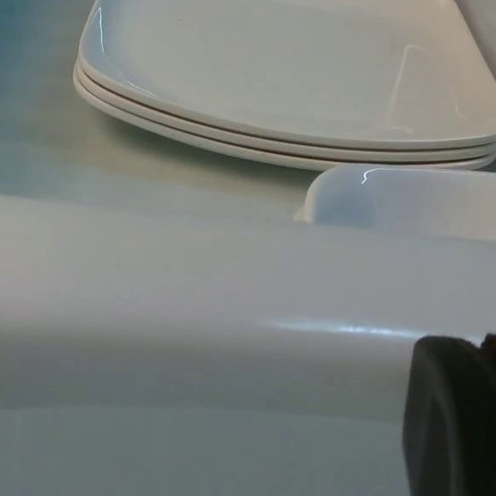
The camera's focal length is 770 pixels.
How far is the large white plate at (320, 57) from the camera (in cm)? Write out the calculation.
Actual size ~ 23.9 cm
Edges: (88, 21), (492, 78)
Apparent size = sqrt((492 - 88)**2 + (78 - 21)**2) = 408 px
Distance = focal length * actual size / apparent size = 770 * 23.9 / 408 = 45.1 cm
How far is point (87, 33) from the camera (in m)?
0.442
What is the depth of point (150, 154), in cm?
41.5
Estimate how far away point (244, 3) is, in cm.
52.9
